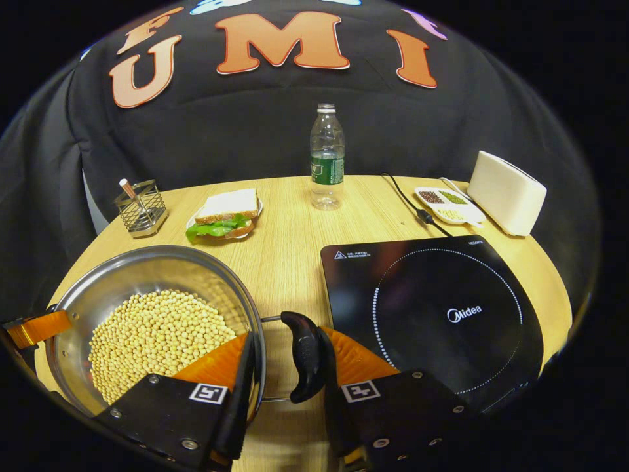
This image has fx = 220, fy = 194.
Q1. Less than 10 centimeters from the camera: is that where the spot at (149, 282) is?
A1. No

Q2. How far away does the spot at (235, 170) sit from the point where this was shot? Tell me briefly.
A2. Looks like 55.2 centimeters.

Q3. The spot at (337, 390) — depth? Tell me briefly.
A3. Close to 6.8 centimeters.

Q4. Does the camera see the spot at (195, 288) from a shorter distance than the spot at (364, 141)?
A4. Yes

